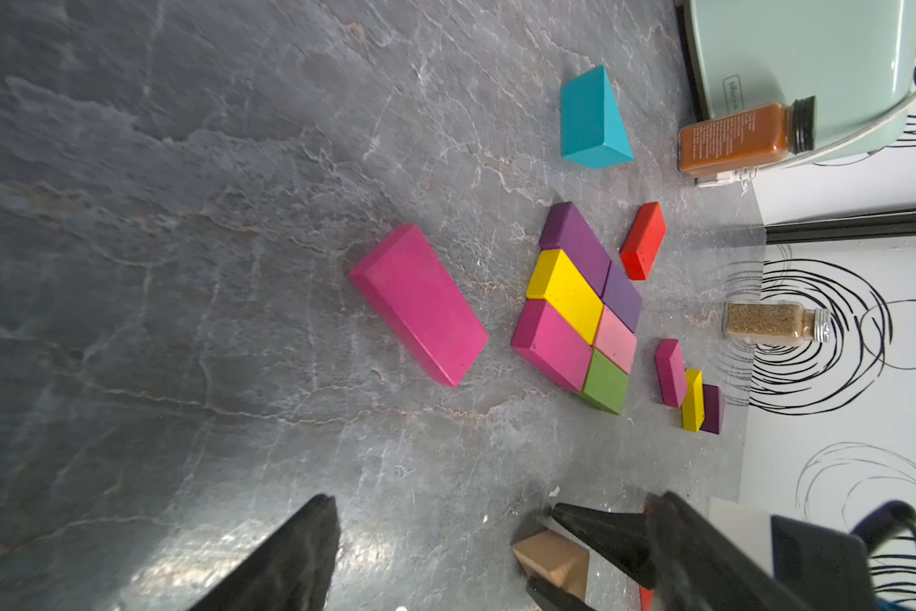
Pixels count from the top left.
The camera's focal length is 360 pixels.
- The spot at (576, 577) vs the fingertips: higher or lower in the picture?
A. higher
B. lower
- B. lower
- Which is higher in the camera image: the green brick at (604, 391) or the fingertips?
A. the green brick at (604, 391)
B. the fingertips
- A. the green brick at (604, 391)
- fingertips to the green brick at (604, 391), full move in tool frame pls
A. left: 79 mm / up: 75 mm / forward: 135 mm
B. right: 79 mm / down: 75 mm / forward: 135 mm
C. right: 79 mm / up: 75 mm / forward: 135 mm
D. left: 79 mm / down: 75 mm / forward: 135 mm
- B. right: 79 mm / down: 75 mm / forward: 135 mm
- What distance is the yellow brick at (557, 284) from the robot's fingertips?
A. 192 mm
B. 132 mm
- B. 132 mm
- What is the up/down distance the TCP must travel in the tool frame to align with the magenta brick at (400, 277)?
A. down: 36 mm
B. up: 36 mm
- B. up: 36 mm
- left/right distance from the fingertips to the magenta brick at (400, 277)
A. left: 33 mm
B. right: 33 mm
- A. left: 33 mm
